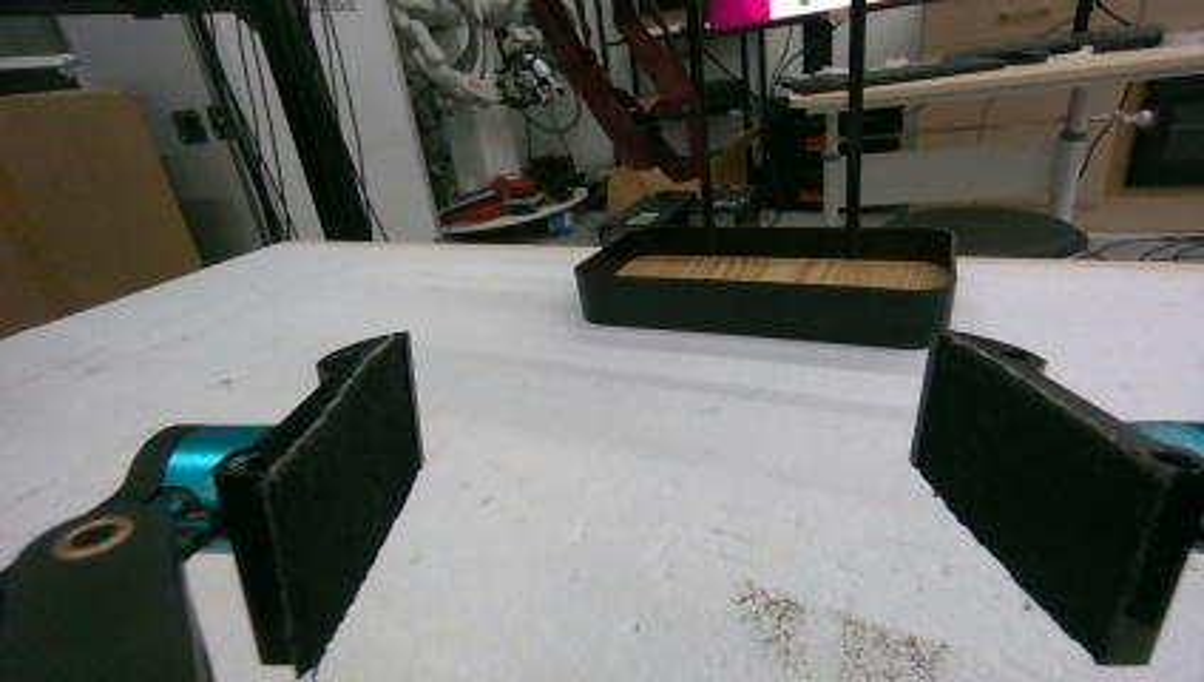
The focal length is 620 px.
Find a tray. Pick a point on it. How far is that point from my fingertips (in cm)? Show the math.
Where the fingertips would meet: pixel (649, 388), depth ≈ 11.2 cm
Tray: pixel (870, 299), depth ≈ 28.2 cm
Ahead = object depth − fingertip depth = 28.2 − 11.2 = 17.0 cm
Right of the fingertips ≈ 11.5 cm
Down from the fingertips ≈ -2.8 cm
Total distance = √(ahead² + right² + down²) = √(17.0² + 11.5² + (-2.8)²) = 20.7 cm
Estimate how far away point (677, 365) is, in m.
0.301
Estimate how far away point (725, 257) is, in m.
0.405
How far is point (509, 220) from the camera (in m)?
3.056
